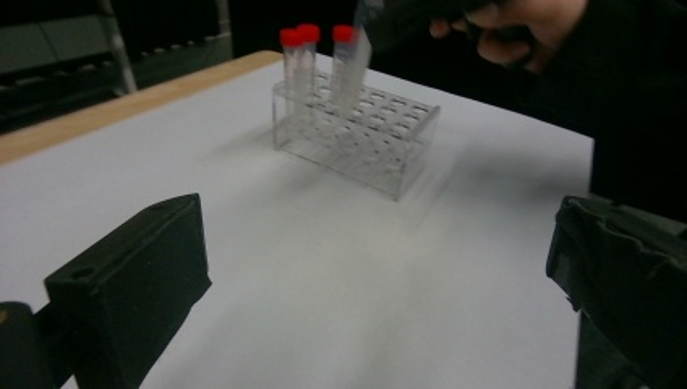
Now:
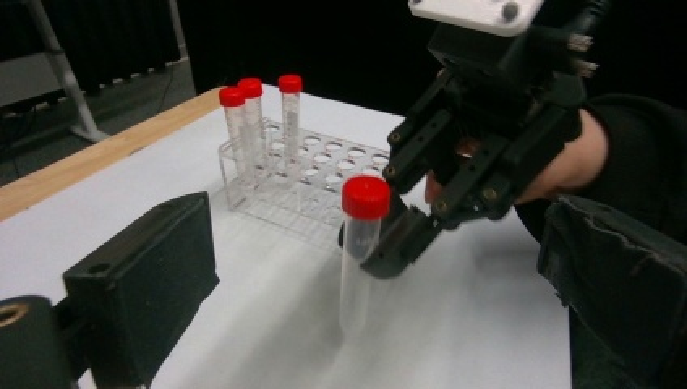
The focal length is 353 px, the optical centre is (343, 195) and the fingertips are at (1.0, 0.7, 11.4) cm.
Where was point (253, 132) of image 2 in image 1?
[305, 76]
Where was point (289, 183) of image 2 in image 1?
[335, 124]
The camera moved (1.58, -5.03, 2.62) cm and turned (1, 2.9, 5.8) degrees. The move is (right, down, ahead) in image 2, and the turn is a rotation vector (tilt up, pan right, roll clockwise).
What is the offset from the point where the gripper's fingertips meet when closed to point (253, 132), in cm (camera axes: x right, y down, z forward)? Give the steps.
Match in image 1: (305, 76)
Lens distortion: small
With the camera's turn undone = (305, 76) rotated by (-1, -2.9, -5.8) degrees = (276, 87)
Parallax in y = 87 − 132 = -45 px
Pixels from centre = 87 − 195 = -108 px
Depth = (focal length × move down − pixels from centre × move ahead) ÷ parallax = (353 × (-5.03) − (-108) × 2.62) ÷ (-45) = (-1775.59 − (-282.96)) ÷ (-45) = -1492.63 ÷ (-45) = 33.2 cm
Right of the camera = (x − centre x) × depth ÷ focal length = (253 − 343) × 33.2 ÷ 353 = -8.5 cm
Down from the camera = (y − centre y) × depth ÷ focal length = (132 − 195) × 33.2 ÷ 353 = -5.9 cm
Offset = (right, down, depth) − fingertips = (-8.5, -5.9, 33.2) − (1.0, 0.7, 11.4) = (-9.5, -6.6, 21.8) cm
Between the fingers? no
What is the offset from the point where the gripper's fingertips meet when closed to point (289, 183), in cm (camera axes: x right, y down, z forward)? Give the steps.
Match in image 1: (335, 124)
Lens distortion: small
With the camera's turn undone = (335, 124) rotated by (-1, -2.9, -5.8) degrees = (310, 132)
Parallax in y = 132 − 183 = -51 px
Pixels from centre = 132 − 195 = -63 px
Depth = (focal length × move down − pixels from centre × move ahead) ÷ parallax = (353 × (-5.03) − (-63) × 2.62) ÷ (-51) = (-1775.59 − (-165.06)) ÷ (-51) = -1610.53 ÷ (-51) = 31.6 cm
Right of the camera = (x − centre x) × depth ÷ focal length = (289 − 343) × 31.6 ÷ 353 = -4.8 cm
Down from the camera = (y − centre y) × depth ÷ focal length = (183 − 195) × 31.6 ÷ 353 = -1.1 cm
Offset = (right, down, depth) − fingertips = (-4.8, -1.1, 31.6) − (1.0, 0.7, 11.4) = (-5.8, -1.8, 20.2) cm
Between the fingers? no
